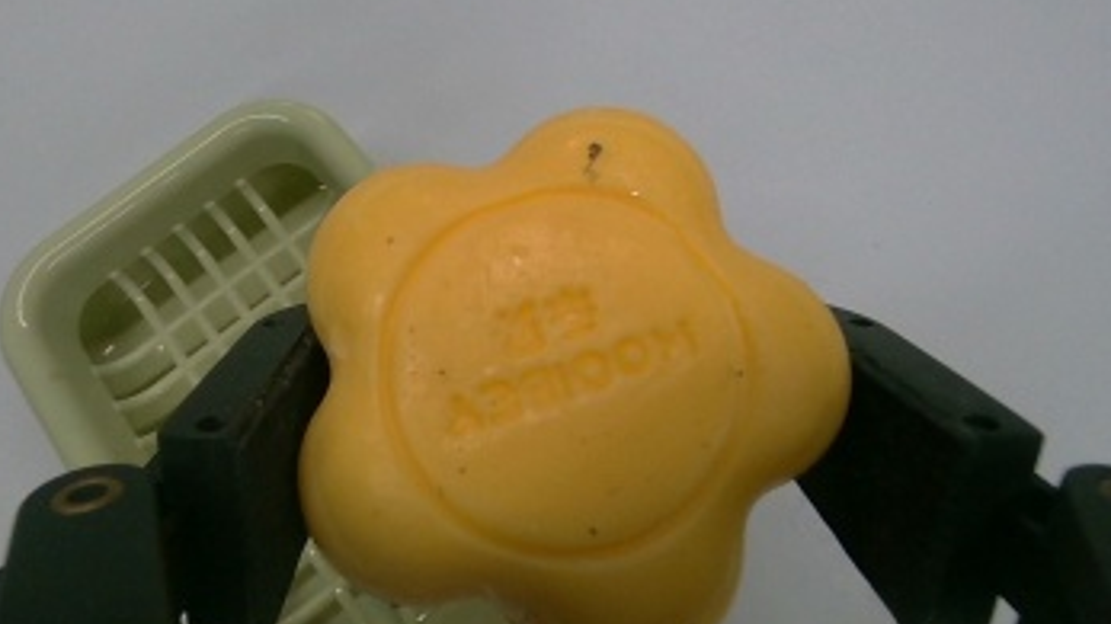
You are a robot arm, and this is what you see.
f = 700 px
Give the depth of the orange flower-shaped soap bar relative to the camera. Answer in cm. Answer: That's 6.8 cm.
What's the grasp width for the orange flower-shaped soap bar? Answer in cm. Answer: Maybe 5.5 cm.
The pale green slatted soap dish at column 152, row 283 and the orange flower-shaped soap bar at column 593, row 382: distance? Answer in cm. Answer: It comes to 13.0 cm.
